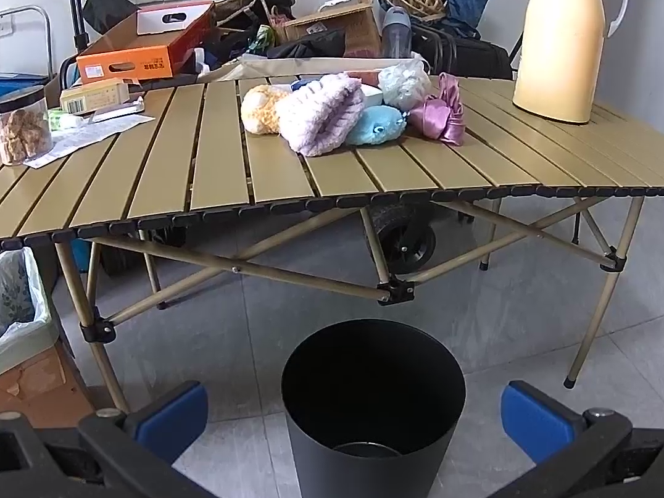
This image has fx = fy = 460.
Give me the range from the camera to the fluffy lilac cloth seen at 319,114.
460 mm.
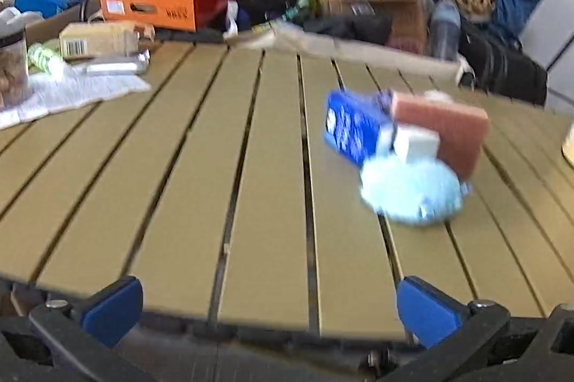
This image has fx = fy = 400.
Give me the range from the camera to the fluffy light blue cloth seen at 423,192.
295 mm.
